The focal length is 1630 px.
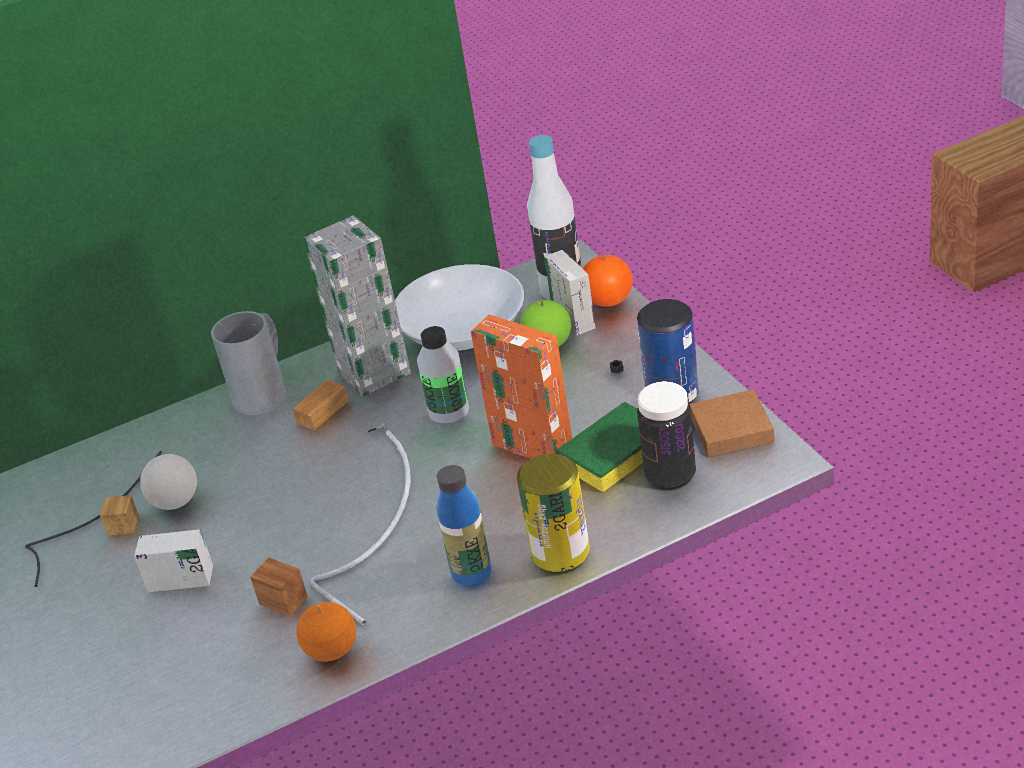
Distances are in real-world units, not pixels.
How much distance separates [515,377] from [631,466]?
0.565 feet

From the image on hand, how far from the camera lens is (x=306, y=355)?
218.2cm

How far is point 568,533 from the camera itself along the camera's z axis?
175.7 centimetres

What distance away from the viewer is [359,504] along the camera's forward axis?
6.328 ft

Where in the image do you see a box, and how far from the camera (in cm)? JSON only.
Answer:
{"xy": [570, 290], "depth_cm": 208.8}

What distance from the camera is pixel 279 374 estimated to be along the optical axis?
6.872 ft

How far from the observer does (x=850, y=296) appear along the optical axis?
3247 millimetres

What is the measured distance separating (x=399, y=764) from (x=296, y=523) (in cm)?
69.8

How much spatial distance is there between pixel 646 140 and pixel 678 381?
196.9 centimetres

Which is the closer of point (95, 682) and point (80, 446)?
point (95, 682)

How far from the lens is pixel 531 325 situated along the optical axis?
2.081 m

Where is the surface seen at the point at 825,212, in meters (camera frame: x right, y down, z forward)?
(0.671, -0.367, 3.496)

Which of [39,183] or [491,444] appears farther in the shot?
[39,183]

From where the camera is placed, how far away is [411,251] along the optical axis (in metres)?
2.633

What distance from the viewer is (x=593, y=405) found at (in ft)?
6.608

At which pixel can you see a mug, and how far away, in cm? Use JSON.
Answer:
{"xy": [250, 361], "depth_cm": 204.4}

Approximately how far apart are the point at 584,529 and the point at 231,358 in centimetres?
53.7

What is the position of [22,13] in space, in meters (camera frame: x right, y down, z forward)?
(-0.646, -0.489, 2.155)

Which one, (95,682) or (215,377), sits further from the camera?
(215,377)
